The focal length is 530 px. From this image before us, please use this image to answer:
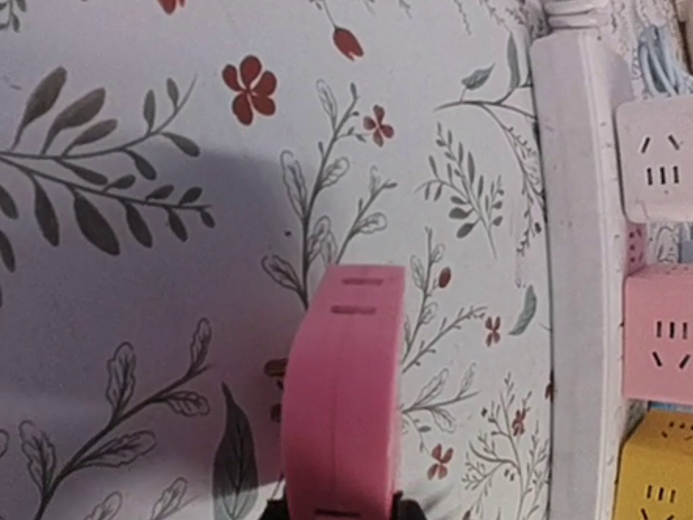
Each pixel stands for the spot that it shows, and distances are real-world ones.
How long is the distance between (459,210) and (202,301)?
4.06 inches

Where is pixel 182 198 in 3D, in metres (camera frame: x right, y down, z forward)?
(-0.036, -0.013, 0.112)

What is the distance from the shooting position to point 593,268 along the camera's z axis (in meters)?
0.217

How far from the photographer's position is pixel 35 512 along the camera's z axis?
0.086 m

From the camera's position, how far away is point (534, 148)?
22.9cm

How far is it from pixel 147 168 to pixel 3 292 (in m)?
0.040

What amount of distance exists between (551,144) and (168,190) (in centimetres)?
17.7

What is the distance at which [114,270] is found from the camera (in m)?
0.101

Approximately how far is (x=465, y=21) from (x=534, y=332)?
13.5 centimetres

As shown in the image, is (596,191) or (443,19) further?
(596,191)

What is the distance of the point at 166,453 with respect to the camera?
108 millimetres

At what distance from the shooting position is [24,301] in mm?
88

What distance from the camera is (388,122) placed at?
0.522 ft

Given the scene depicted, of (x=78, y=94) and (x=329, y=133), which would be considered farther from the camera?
(x=329, y=133)

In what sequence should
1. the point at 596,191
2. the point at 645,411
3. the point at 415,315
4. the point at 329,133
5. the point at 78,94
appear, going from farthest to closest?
the point at 645,411
the point at 596,191
the point at 415,315
the point at 329,133
the point at 78,94

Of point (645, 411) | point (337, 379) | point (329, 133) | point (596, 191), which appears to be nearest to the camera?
point (337, 379)

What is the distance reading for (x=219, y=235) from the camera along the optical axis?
0.119m

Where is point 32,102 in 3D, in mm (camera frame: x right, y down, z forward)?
(-61, -30, 88)

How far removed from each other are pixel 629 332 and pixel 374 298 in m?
0.187

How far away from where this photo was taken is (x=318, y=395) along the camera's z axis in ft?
0.241

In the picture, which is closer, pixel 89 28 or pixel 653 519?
pixel 89 28

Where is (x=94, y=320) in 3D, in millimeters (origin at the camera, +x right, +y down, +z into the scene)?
(-50, 12, 98)

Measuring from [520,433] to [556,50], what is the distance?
171 millimetres
